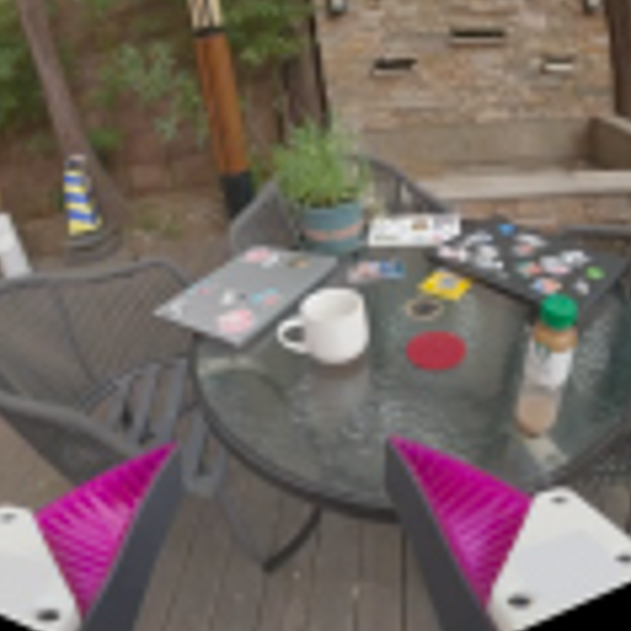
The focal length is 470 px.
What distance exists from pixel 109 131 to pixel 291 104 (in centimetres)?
152.6

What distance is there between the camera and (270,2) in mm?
2460

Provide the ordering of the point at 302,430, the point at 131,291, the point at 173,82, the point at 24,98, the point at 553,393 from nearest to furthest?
the point at 553,393 < the point at 302,430 < the point at 131,291 < the point at 173,82 < the point at 24,98

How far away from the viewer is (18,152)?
11.028 ft

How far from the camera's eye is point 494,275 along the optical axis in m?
0.797

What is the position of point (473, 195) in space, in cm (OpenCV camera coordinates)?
(73.6, -53.7, 202.5)

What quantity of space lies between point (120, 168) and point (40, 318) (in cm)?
313.3

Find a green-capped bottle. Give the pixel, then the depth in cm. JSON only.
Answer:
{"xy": [542, 366], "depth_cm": 47.0}

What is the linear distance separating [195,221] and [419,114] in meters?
1.982

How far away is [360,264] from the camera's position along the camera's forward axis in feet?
3.094

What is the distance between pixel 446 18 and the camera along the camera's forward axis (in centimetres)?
296.5

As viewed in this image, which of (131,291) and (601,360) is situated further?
(131,291)

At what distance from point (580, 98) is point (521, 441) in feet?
12.731

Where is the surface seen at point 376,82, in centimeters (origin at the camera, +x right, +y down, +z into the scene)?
(50.7, -178.4, 329.7)

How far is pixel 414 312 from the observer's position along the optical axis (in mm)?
784

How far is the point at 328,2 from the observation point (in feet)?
9.635

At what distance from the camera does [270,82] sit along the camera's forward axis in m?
3.221

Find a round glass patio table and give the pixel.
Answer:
(366, 419)

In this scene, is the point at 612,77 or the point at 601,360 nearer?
the point at 601,360

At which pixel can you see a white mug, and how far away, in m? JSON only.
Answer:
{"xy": [334, 328], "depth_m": 0.644}

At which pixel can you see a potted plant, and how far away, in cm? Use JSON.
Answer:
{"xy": [318, 184], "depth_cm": 91.9}
